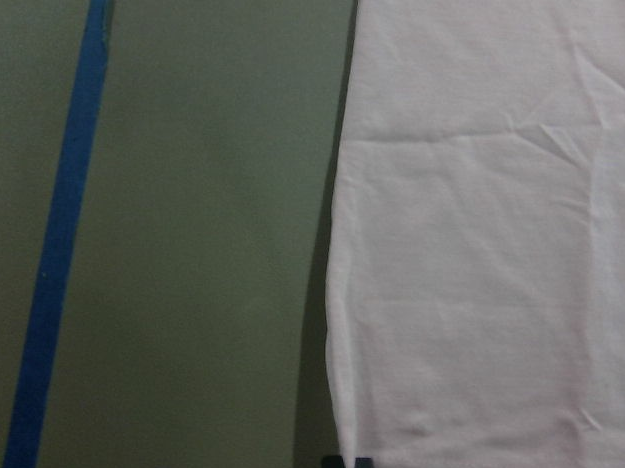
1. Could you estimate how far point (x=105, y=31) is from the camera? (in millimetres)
177 millimetres
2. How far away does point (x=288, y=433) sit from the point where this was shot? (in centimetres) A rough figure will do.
17 centimetres
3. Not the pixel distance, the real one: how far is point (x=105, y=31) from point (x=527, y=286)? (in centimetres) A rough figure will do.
19 centimetres
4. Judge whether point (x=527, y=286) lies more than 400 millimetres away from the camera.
no
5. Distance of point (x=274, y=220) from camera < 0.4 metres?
yes
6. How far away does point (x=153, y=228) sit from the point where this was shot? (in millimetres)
170 millimetres
